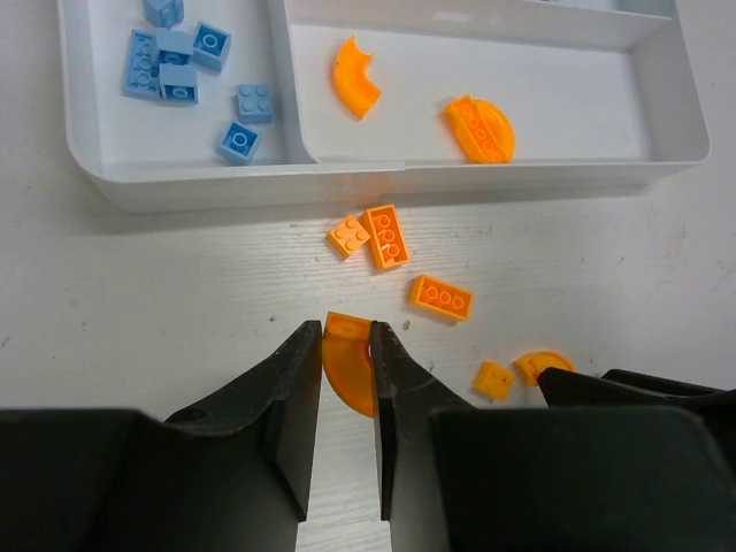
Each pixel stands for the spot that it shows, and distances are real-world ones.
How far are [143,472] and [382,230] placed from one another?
20.4 cm

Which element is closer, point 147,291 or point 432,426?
point 432,426

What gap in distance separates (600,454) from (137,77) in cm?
24.2

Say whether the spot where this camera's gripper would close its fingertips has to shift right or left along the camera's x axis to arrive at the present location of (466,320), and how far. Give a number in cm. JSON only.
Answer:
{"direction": "right", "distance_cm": 5.9}

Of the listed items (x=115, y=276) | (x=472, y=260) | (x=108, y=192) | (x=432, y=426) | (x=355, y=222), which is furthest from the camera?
(x=472, y=260)

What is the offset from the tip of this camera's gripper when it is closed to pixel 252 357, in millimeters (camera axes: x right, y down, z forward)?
(-50, 19, 63)

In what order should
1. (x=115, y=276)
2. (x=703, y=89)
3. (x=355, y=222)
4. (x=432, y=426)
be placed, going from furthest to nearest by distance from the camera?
(x=703, y=89), (x=355, y=222), (x=115, y=276), (x=432, y=426)

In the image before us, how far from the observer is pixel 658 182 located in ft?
1.028

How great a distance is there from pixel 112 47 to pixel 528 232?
24.1 centimetres

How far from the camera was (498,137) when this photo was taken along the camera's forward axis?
0.265 m

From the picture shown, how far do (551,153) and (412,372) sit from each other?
23.6 cm

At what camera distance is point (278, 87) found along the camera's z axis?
232 millimetres

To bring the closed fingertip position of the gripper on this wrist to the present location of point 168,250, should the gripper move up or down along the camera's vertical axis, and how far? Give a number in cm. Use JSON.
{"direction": "up", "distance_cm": 3.1}

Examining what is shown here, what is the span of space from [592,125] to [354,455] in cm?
25.9

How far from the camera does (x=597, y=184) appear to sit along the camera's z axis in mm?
287

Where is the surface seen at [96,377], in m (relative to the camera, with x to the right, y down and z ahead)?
(-0.118, 0.041, 0.191)

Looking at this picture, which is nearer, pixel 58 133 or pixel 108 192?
pixel 108 192

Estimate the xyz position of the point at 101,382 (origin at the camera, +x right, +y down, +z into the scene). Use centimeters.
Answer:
(-11.6, 4.3, 19.2)

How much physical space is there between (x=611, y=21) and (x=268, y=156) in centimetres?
23.7

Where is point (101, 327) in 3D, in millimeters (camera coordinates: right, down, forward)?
(-118, 20, 195)

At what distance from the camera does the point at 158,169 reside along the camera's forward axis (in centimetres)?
21.0

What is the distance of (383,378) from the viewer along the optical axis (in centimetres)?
9.6

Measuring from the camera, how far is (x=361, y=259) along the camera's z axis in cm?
23.7

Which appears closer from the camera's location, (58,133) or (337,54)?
(58,133)

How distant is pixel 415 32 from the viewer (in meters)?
0.263

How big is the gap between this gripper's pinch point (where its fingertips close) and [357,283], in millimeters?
86

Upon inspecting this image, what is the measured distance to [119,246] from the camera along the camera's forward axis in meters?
0.202
